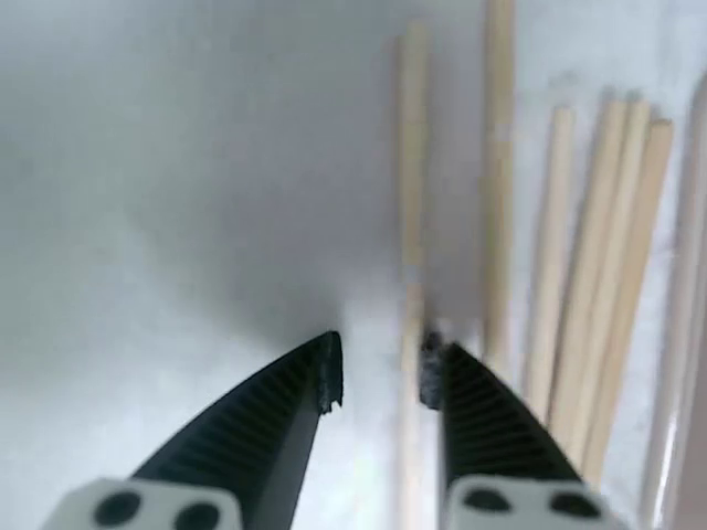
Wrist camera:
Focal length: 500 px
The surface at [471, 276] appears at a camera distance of 0.146 m.
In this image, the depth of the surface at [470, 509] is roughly 0.074 m.
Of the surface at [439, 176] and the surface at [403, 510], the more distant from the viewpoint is the surface at [403, 510].
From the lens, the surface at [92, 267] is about 0.131 m away.
